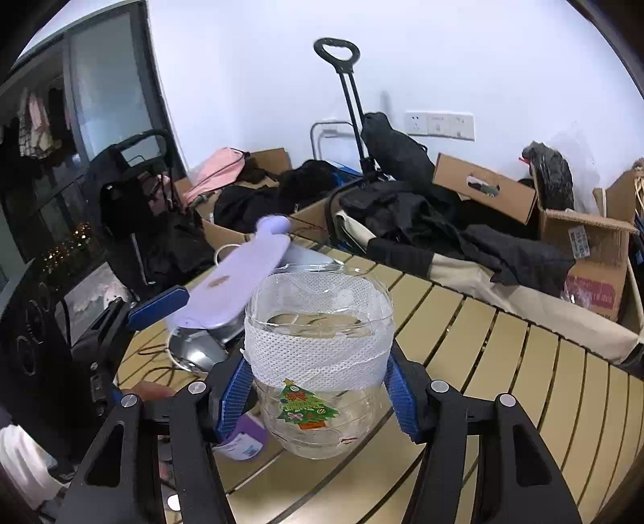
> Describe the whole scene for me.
A black gripper with blue pads is holding a clear jar wrapped in white mesh over a slatted, tan surface. Behind it are cardboard boxes, dark bags and fabrics, and a folding trolley handle piled against a white wall. A dark-framed glass door or window stands on the left.
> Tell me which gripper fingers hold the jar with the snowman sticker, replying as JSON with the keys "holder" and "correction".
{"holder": "black fingers with blue pads", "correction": "the sticker on the jar shows a Christmas tree, not a snowman"}
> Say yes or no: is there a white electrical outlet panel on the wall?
Yes, a white outlet panel is mounted on the wall.
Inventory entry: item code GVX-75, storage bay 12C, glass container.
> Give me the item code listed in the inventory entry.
GVX-75
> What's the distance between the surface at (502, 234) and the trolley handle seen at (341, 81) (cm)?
about 58.3 centimetres
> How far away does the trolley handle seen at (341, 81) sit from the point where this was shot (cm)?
about 54.4 centimetres
